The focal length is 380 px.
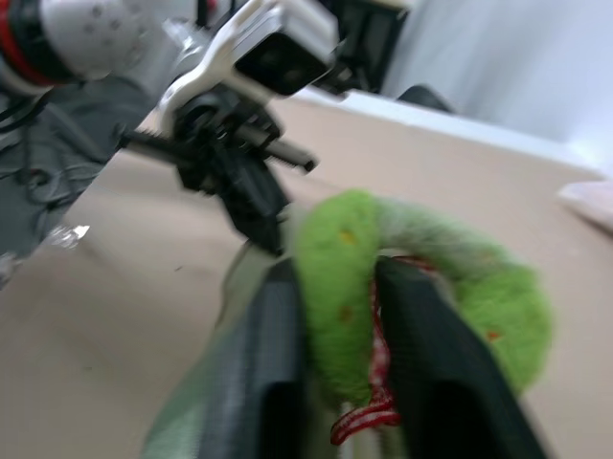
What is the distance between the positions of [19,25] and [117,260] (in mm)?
162

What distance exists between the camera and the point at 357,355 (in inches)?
3.10

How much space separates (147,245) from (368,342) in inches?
10.42

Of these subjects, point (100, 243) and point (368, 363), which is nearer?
point (368, 363)

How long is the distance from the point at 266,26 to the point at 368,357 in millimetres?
157

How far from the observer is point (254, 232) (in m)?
0.173

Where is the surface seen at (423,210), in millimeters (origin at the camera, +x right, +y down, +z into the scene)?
(32, -5, 99)

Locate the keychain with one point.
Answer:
[432,259]

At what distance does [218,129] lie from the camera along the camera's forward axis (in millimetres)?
198

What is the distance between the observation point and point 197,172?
8.21 inches

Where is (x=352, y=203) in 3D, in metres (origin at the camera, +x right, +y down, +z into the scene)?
(0.012, -0.007, 0.092)

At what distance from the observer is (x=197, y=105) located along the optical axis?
196 millimetres

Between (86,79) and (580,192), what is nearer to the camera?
(86,79)

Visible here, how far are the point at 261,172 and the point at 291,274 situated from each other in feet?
0.407

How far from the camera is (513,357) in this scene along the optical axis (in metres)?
0.089

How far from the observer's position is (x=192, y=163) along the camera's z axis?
0.674ft

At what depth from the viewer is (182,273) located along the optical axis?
291mm

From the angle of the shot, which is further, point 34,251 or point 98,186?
point 98,186
